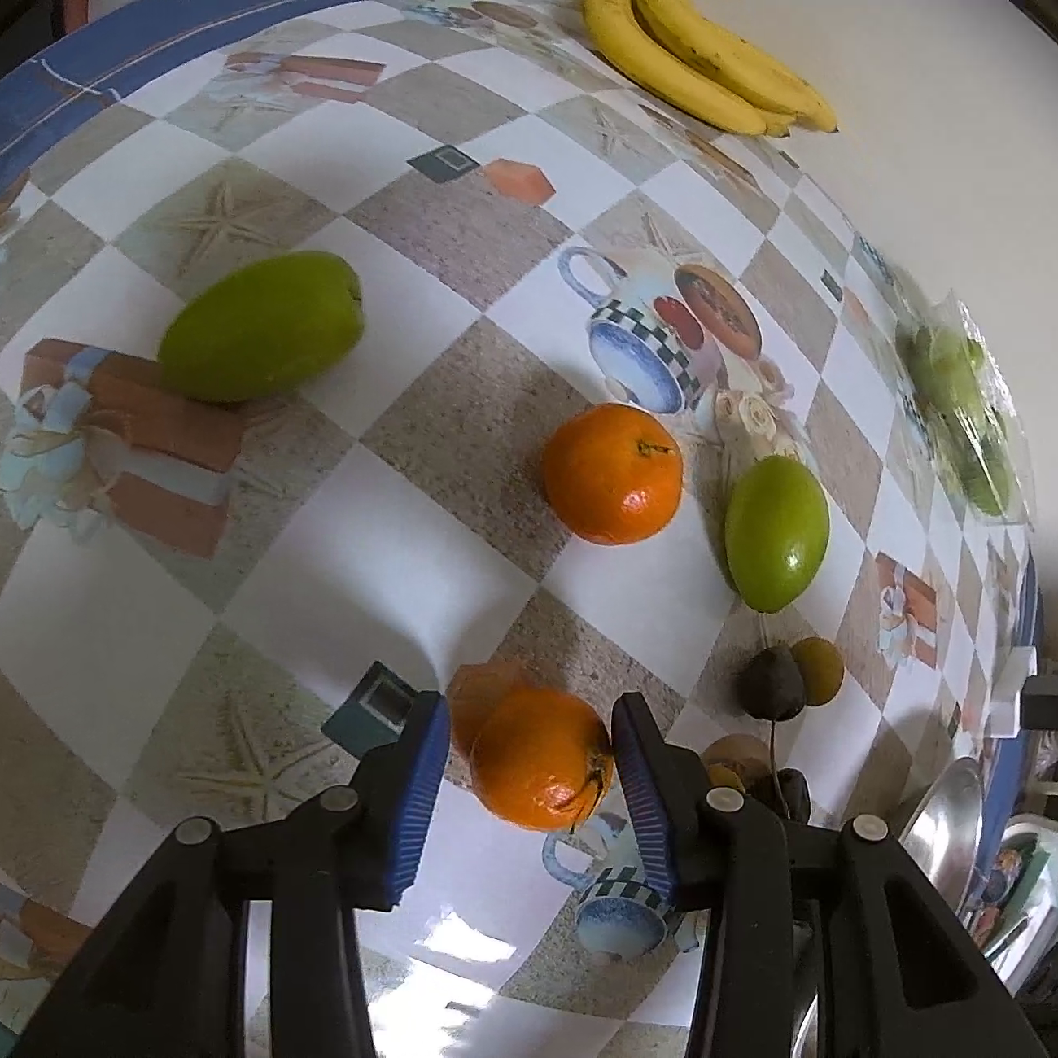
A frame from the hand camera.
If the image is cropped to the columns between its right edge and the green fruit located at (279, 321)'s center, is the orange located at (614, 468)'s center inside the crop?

Yes

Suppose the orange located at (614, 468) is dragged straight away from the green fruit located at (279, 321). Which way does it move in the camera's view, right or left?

Right

